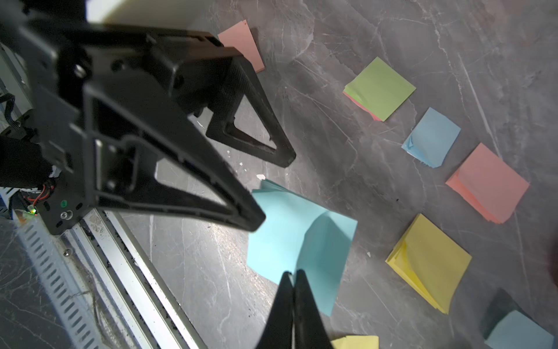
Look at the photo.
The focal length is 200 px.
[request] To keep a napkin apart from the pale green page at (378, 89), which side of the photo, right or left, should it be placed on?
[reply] left
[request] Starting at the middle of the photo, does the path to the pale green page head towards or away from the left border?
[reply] away from
